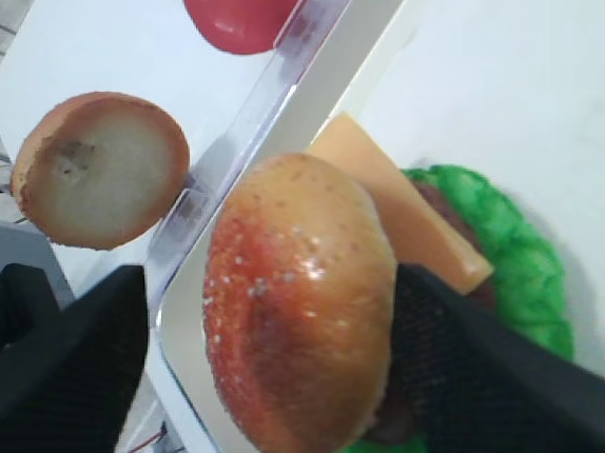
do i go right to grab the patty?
Yes
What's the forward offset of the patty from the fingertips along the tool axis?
About 0.8 in
